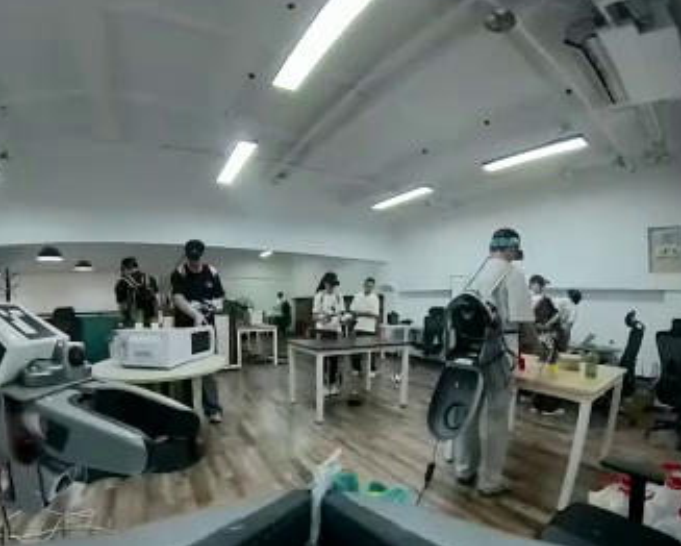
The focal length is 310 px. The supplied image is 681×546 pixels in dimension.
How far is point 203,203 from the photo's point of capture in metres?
4.974

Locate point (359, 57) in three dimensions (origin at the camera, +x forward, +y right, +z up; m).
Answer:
(3.033, 0.210, 2.206)

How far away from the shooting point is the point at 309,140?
441.7 centimetres

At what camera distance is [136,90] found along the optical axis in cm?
322.7

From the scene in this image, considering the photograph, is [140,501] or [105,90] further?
[105,90]

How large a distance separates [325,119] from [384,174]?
5.719 ft

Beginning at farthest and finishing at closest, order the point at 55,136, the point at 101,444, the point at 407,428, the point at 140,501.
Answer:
the point at 55,136 > the point at 407,428 > the point at 140,501 > the point at 101,444

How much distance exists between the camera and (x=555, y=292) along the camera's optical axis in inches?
160.01

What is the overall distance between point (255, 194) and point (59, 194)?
124.57 inches

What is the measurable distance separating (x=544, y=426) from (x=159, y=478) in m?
3.536

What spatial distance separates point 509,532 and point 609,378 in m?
1.187

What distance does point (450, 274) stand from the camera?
18.453 ft

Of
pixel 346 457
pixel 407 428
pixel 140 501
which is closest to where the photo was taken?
pixel 140 501

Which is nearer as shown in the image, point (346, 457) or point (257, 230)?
point (346, 457)

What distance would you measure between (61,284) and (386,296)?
6231 mm

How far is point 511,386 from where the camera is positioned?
1.740 meters

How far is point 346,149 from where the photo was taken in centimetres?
468.3

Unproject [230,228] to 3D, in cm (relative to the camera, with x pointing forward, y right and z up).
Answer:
(519.0, -183.8, 79.0)

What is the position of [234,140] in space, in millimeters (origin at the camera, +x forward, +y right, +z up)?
(4528, -1538, 2010)

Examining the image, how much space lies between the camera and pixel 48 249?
13.188ft

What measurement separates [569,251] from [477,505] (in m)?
3.794

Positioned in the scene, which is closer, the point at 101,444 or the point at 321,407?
the point at 101,444

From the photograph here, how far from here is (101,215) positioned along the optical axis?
13.684 ft
